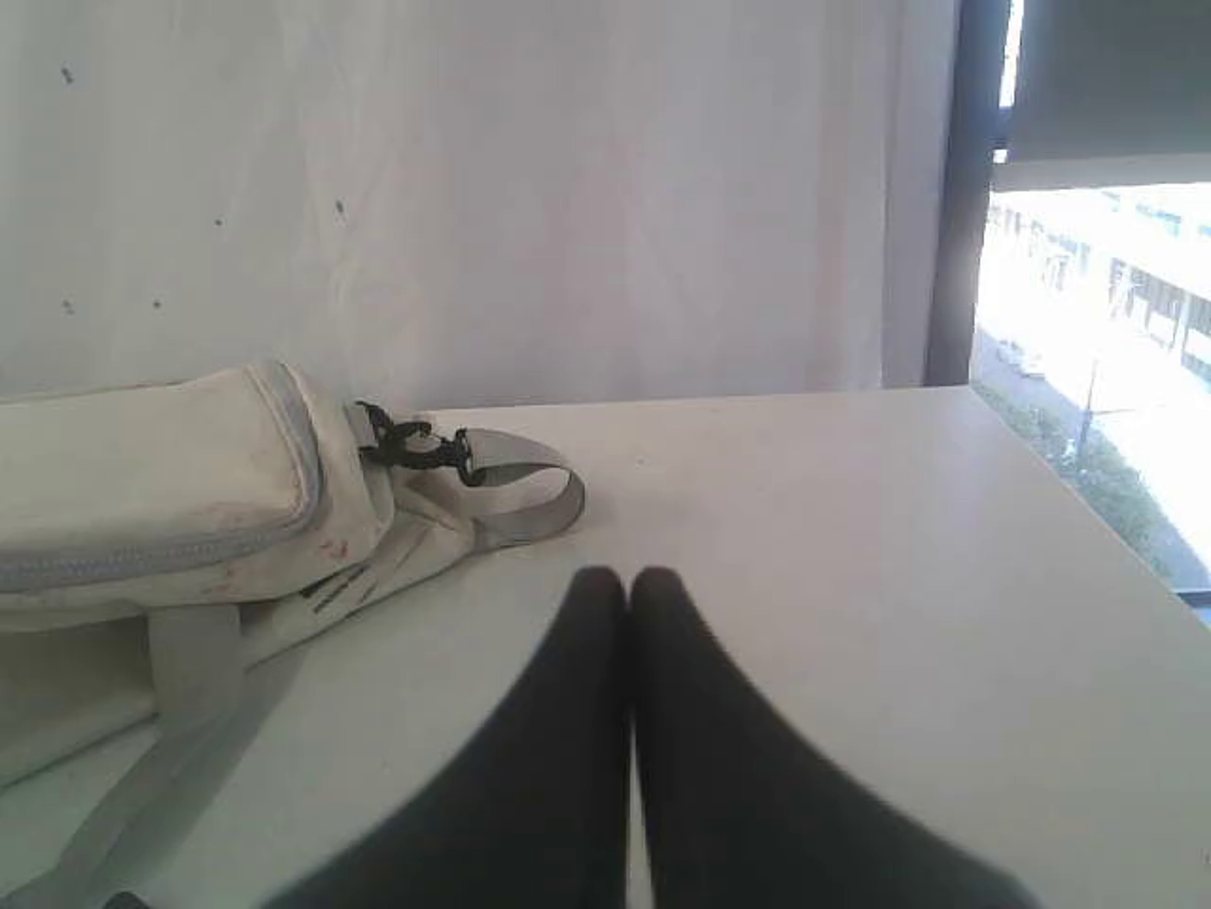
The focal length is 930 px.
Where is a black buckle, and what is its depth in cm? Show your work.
Pixel: (451, 453)
Edges: (414, 469), (426, 423)
Size in the image = sqrt((426 - 414)^2 + (469 - 423)^2) = 48 px
True size ≈ 2.8 cm
Distance = focal length * true size / size in the image = 930 * 2.8 / 48 = 54.2 cm
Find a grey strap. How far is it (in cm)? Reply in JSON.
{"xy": [195, 639], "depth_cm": 43.5}
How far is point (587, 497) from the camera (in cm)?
61.8
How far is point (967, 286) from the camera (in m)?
1.11
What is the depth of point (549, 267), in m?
0.78
